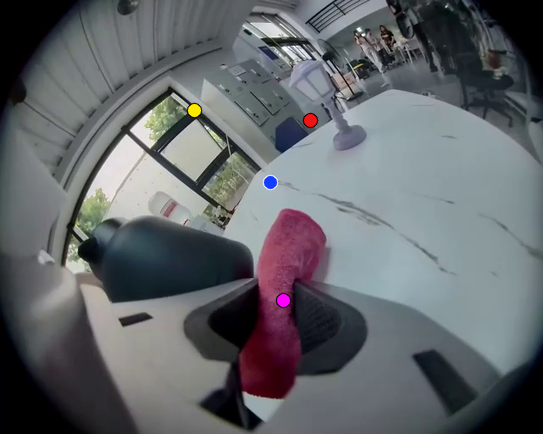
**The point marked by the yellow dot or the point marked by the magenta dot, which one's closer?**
The point marked by the magenta dot.

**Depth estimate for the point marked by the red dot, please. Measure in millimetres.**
1726 mm.

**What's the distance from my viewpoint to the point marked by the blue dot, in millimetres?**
425 mm.

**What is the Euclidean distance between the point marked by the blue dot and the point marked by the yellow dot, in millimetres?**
2161 mm.

